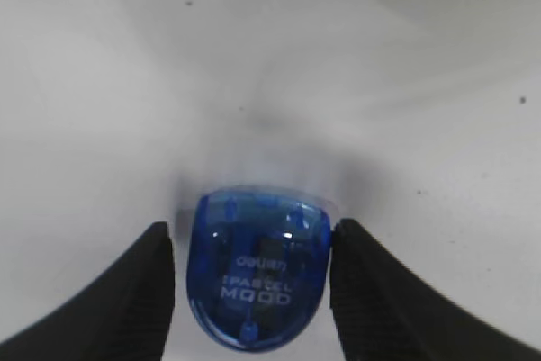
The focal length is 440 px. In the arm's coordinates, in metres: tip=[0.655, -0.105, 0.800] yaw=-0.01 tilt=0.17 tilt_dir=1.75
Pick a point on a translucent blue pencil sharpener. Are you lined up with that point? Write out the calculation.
Translucent blue pencil sharpener: at (259, 243)
Where the gripper would land: (250, 233)
Gap right in the image ≈ 0.002 m
Gap up in the image ≈ 0.000 m
Image right, in the arm's axes = (cos(yaw), sin(yaw)) = (cos(-0.01), sin(-0.01)) = (1.000, -0.010)
Image up, in the arm's axes = (-sin(yaw), cos(yaw)) = (0.010, 1.000)
Move = gap right × image right + gap up × image up = 0.002 × (1.000, -0.010) + 0.000 × (0.010, 1.000) = (0.002, 0.000) m
New position = tip + move = (0.655, -0.105) + (0.002, 0.000) = (0.657, -0.105) m
Length of the move = √(0.002² + 0.000²) = 0.002 m
Lined up (within 0.02 m)? 0.002 < 0.02, so yes
